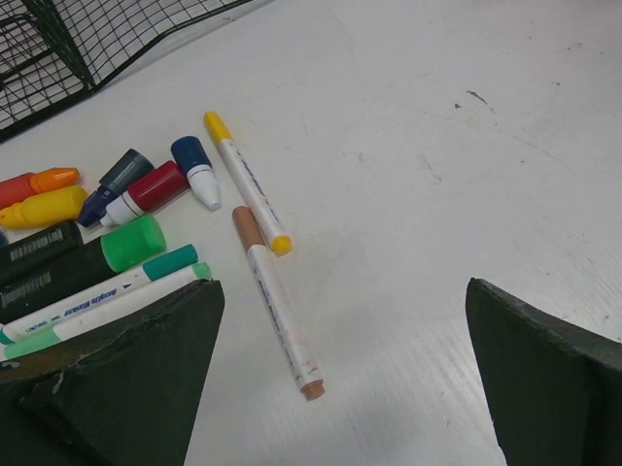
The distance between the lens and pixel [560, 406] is 7.9 centimeters.
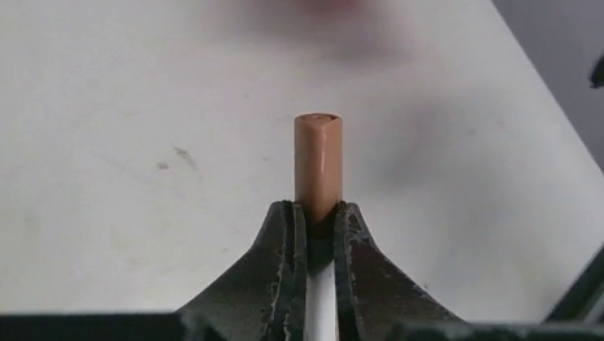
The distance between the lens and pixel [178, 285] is 29.9 centimeters.
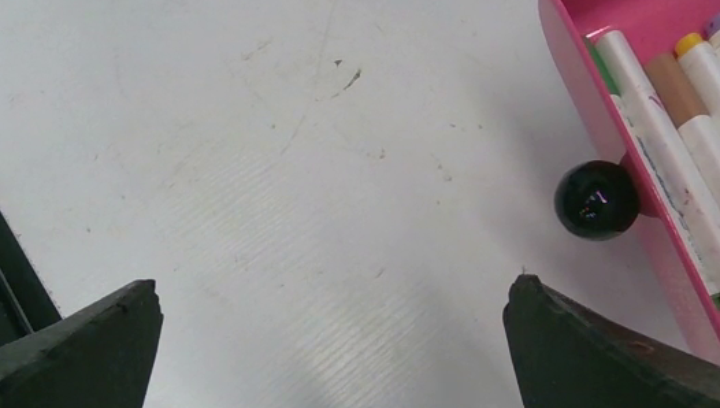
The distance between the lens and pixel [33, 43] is 41.1 centimeters.
